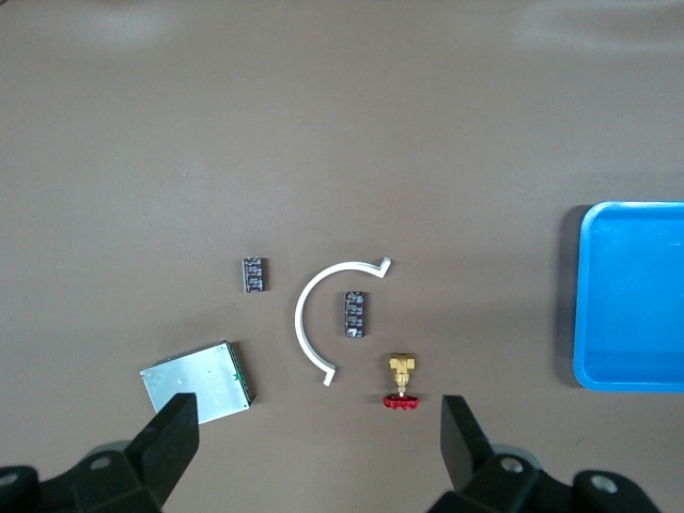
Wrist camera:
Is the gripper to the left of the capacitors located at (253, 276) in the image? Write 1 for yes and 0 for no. 0
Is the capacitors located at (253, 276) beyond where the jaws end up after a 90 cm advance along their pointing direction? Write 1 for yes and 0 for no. 0
